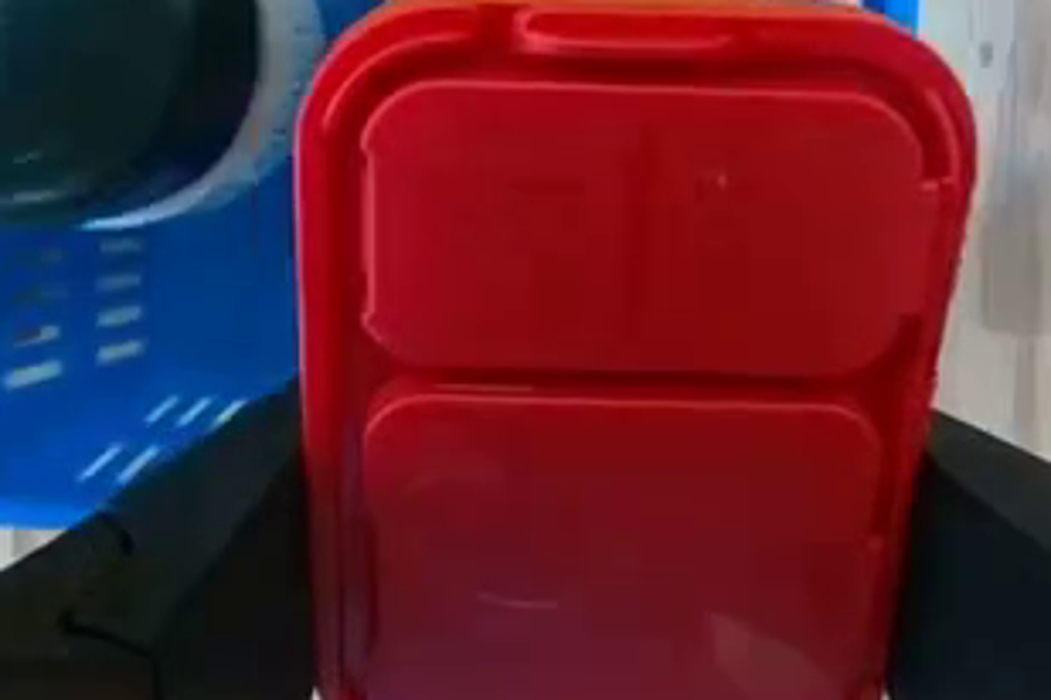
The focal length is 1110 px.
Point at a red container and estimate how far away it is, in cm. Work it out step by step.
Location: (630, 372)
Endpoints: (299, 347), (935, 362)
Size in the image = sqrt((935 - 299)^2 + (362 - 347)^2) = 636 px
True size: about 4.6 cm
Depth = focal length * true size / size in the image = 1110 * 4.6 / 636 = 8.0 cm
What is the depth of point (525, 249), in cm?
7.6
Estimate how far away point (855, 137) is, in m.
0.072
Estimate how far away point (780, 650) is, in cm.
8.6
